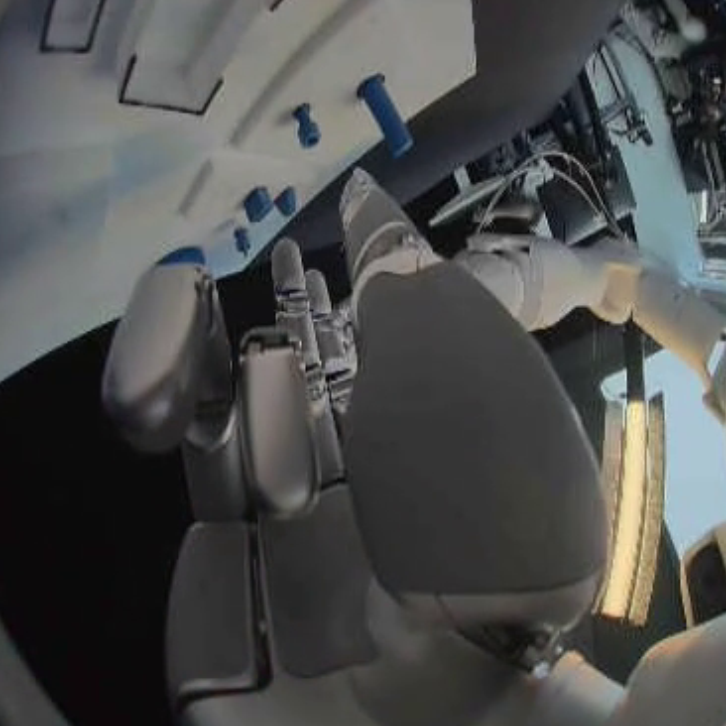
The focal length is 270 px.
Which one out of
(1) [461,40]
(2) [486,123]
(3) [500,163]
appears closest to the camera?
(1) [461,40]

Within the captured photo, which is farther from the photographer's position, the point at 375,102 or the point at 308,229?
the point at 308,229

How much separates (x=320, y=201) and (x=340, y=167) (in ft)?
0.265

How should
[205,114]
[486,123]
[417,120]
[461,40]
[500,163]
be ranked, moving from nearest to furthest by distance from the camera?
[205,114]
[461,40]
[417,120]
[486,123]
[500,163]

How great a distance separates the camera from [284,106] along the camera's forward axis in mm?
122

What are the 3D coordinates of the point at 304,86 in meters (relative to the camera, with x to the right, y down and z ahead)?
(-0.037, -0.123, 0.114)

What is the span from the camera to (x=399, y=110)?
19.1 centimetres

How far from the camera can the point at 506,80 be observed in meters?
0.202

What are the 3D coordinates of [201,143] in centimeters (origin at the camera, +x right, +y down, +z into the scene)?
(-9.8, -9.7, 11.7)

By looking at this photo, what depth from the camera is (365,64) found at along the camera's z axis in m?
0.120

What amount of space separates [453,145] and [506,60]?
19.8cm

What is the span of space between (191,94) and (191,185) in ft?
0.289

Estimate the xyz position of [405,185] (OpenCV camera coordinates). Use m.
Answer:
(0.078, -0.273, 0.455)

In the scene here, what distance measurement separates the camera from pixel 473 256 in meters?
0.296

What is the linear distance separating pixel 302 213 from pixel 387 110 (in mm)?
218

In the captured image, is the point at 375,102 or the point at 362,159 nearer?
the point at 375,102

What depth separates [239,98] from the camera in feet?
0.339

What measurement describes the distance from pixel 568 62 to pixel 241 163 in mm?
408

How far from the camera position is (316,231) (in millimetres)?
459

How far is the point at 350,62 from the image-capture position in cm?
11.3

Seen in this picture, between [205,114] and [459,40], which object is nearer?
[205,114]

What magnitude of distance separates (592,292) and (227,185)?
490 millimetres

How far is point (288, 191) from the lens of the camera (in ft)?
0.726
